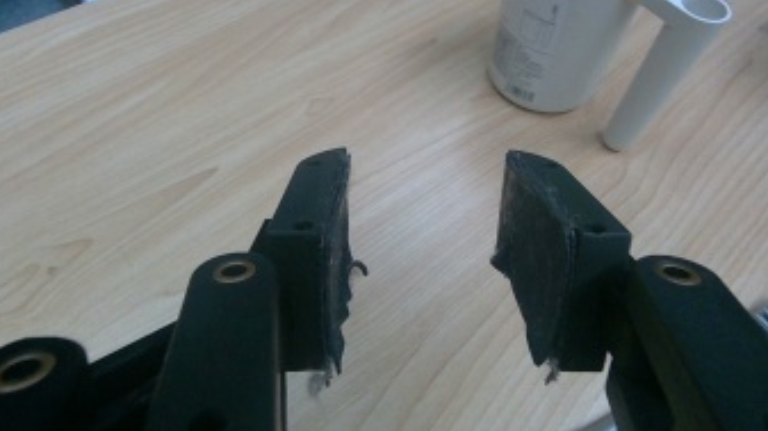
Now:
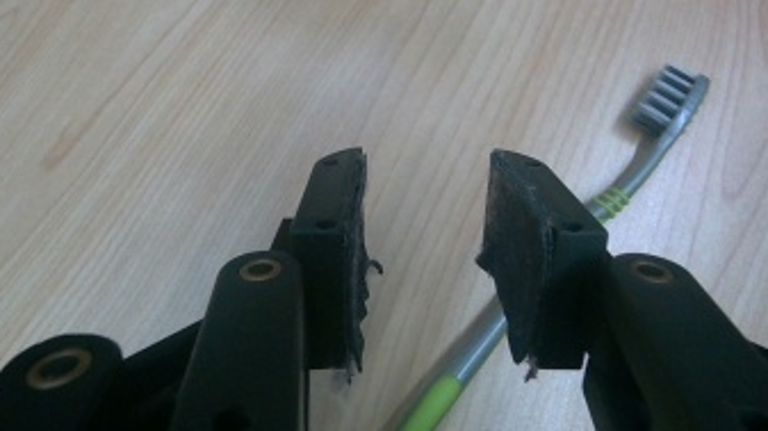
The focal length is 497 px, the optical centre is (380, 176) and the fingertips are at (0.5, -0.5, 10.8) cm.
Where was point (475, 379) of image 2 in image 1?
out of view
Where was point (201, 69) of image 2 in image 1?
[440, 177]
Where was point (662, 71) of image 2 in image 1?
out of view
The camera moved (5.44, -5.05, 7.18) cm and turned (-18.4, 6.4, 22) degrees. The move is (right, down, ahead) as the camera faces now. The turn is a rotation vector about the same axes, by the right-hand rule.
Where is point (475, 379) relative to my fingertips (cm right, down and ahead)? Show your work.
Match in image 1: out of view, so can't triangulate
Depth by eye ~ 15.5 cm
Right of the camera = (x - centre x) * depth / focal length = (475 - 380) * 15.5 / 497 = 3.0 cm
Down from the camera = (y - centre y) * depth / focal length = (379 - 176) * 15.5 / 497 = 6.3 cm
Offset = (right, down, depth) - fingertips = (3.0, 6.3, 15.5) - (0.5, -0.5, 10.8) = (2.5, 6.8, 4.7) cm
Would closing now pinch that exact spot? no
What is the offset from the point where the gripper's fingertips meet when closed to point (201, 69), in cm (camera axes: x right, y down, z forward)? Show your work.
Match in image 1: (440, 177)
Lens distortion: small
With the camera's turn undone = (440, 177) rotated by (18.4, -6.4, -22) degrees = (351, 3)
Disparity in x = 351 - 201 = 150 px
Pixels from centre = 351 - 380 = -29 px
Depth = (focal length * move right - pixels from centre * move ahead) / disparity = (497 * 5.44 - (-29) * 7.18) / 150 = (2703.68 - (-208.22)) / 150 = 2911.9 / 150 = 19.4 cm
Right of the camera = (x - centre x) * depth / focal length = (201 - 380) * 19.4 / 497 = -7.0 cm
Down from the camera = (y - centre y) * depth / focal length = (69 - 176) * 19.4 / 497 = -4.2 cm
Offset = (right, down, depth) - fingertips = (-7.0, -4.2, 19.4) - (0.5, -0.5, 10.8) = (-7.5, -3.7, 8.6) cm
Would closing now pinch that exact spot? no
